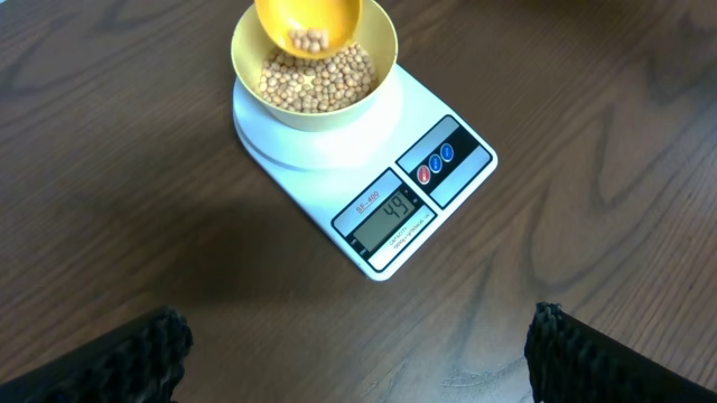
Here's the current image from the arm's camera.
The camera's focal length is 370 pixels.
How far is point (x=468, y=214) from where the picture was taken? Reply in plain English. It's 30.7 cm away.
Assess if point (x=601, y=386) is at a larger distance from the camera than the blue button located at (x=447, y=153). nope
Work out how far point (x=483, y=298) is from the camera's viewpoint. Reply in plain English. 28.4 cm.
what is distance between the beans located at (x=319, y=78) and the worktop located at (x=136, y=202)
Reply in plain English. 18.6 cm
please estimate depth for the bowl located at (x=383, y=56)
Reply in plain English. 28.3 cm from the camera.
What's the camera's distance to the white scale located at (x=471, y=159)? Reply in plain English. The camera is 30.5 cm from the white scale located at (x=471, y=159).
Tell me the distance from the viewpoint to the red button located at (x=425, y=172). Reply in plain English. Approximately 29.8 cm.
